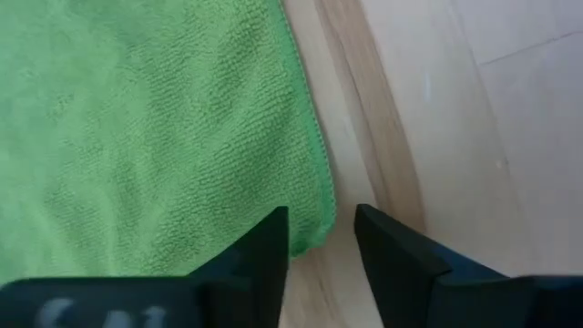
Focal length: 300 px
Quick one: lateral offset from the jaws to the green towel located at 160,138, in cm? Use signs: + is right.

-6.5

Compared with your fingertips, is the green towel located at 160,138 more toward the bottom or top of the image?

top

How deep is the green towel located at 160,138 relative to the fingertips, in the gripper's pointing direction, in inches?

0.8

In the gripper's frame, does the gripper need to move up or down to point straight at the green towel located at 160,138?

up

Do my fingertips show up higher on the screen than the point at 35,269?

yes

